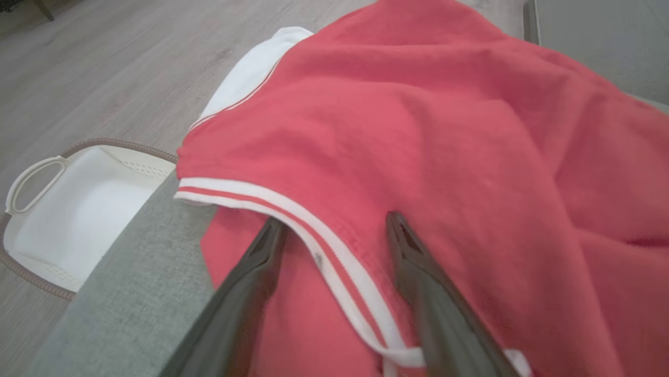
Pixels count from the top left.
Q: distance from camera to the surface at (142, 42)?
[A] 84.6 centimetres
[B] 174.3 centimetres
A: A
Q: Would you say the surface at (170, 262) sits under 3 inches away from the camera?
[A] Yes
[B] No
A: B
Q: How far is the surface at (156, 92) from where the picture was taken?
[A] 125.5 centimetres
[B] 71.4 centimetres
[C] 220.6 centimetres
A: B
